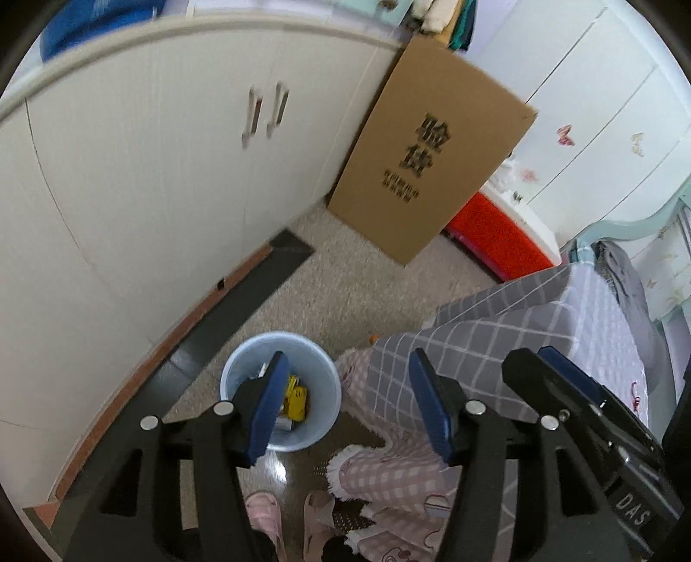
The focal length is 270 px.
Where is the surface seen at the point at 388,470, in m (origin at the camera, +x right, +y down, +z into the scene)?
(0.050, 0.224, 0.270)

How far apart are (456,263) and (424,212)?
49.5cm

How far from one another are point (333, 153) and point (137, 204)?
688 millimetres

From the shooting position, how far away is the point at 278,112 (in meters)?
0.434

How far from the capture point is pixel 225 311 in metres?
0.780

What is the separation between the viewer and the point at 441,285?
46.66 inches

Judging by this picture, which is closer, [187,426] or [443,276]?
[187,426]

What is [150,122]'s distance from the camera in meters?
0.215

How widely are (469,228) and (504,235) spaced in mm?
189

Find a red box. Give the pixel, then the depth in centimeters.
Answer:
(496, 237), 118.1 centimeters

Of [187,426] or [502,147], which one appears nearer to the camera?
[187,426]

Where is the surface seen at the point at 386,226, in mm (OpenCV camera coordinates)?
(156, -254, 1052)

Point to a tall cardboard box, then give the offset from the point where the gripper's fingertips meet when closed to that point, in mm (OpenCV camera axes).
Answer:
(432,164), offset (279, -450, 654)

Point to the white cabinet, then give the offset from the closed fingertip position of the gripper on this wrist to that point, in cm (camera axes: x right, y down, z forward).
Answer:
[151,173], offset (-28.7, -20.4, 14.9)

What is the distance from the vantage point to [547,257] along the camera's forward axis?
1.095 meters

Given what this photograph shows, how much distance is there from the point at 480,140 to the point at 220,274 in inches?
34.98

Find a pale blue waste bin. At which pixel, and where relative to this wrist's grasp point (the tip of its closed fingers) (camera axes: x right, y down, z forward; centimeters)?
[321, 426], offset (-5.5, 24.7, 36.5)

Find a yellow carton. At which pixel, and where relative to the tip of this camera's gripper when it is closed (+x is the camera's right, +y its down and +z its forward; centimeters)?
(296, 400), offset (-13.4, 25.4, 51.2)

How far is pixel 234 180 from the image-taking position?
48.8 centimetres

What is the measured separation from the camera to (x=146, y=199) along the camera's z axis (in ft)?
0.993

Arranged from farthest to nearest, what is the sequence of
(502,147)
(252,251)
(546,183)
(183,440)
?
(546,183) > (252,251) > (502,147) > (183,440)

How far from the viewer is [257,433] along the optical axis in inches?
2.82
